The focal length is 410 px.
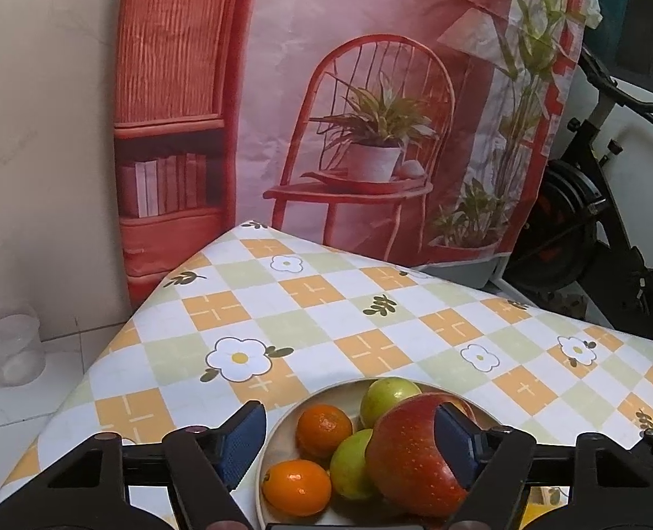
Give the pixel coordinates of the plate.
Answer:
[276, 436]

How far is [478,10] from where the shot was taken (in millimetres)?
777

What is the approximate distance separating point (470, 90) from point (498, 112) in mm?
141

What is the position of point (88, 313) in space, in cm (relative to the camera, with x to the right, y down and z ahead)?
(-64.6, 11.3, 97.8)

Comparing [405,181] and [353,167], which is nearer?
[353,167]

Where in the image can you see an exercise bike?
(632, 248)

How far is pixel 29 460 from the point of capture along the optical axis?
20.9 cm

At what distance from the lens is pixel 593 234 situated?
46.08 inches

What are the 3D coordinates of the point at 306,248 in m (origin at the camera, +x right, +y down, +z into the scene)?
(-0.026, -0.022, 0.535)

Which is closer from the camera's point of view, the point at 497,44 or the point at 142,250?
the point at 142,250

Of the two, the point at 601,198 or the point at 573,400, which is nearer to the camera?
the point at 573,400

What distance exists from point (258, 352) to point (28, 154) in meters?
0.789

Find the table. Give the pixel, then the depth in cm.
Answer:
(300, 320), 39.8 cm

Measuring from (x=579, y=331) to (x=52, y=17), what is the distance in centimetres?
111.0

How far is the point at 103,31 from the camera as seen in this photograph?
2.235 ft

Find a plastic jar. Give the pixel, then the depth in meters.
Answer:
(16, 348), 0.792 meters

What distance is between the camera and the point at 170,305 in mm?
384

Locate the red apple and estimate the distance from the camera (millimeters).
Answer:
(414, 461), 169 millimeters

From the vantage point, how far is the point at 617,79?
4.014ft

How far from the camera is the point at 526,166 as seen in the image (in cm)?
115.5

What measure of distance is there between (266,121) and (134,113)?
23.5 cm

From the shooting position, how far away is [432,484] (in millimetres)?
163
